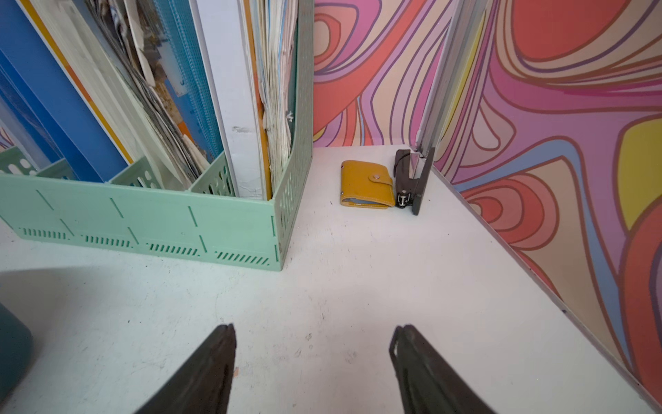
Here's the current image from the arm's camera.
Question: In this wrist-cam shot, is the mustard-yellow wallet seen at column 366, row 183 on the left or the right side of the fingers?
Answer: Right

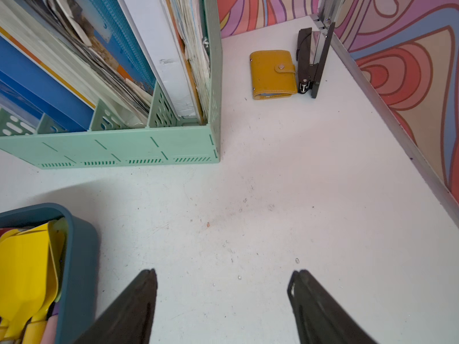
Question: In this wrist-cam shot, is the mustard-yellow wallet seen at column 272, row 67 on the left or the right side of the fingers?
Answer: Right

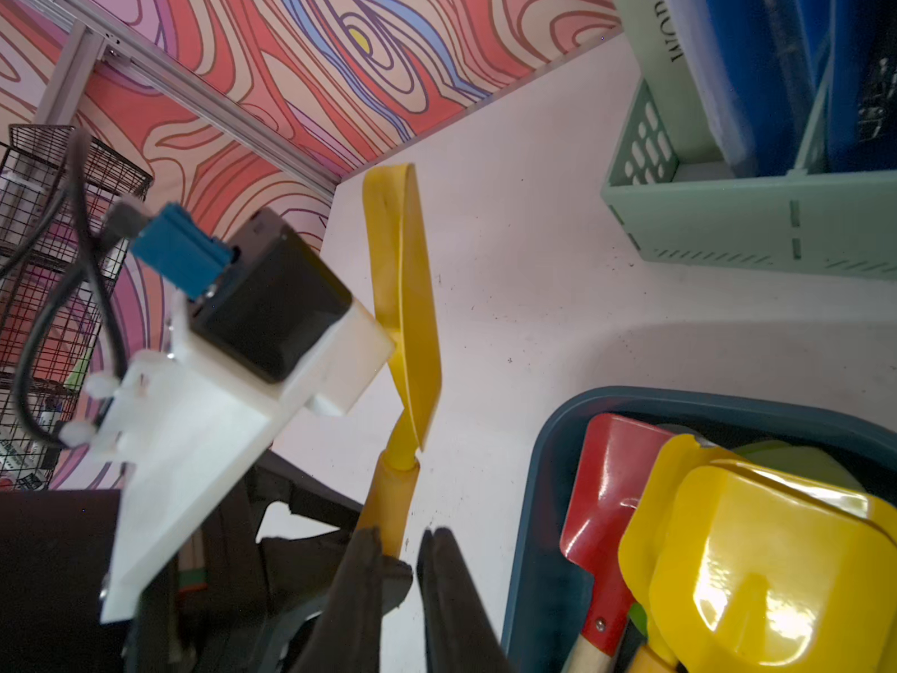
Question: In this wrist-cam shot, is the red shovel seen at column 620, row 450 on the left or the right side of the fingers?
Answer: Right

